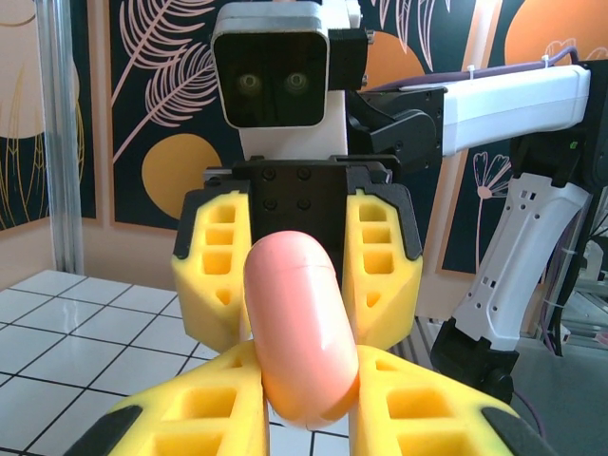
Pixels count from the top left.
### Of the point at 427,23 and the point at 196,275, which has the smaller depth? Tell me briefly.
The point at 196,275, it seems.

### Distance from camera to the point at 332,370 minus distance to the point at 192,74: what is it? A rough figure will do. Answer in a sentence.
Depth difference is -65 centimeters.

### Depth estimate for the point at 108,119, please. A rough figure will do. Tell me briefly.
Roughly 76 centimeters.

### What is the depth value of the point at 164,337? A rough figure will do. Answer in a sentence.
It's about 61 centimeters away.

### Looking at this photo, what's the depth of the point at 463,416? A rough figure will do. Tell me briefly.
Around 6 centimeters.

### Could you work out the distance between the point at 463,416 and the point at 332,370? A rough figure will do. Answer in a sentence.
My estimate is 2 centimeters.

